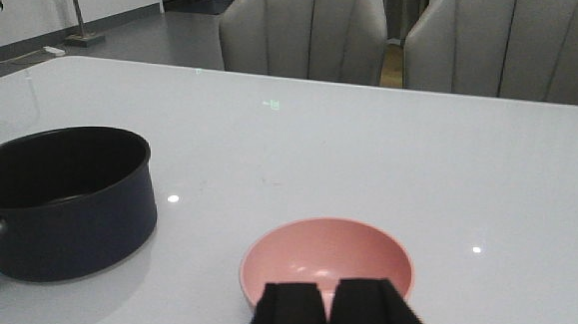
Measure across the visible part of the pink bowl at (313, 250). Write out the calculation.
True span: about 13.1 cm
Opposite edges: (241, 266), (411, 266)
Span in the image = 411 - 241 = 170 px
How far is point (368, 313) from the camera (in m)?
0.102
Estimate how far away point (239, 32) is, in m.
1.374
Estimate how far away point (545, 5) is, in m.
1.166
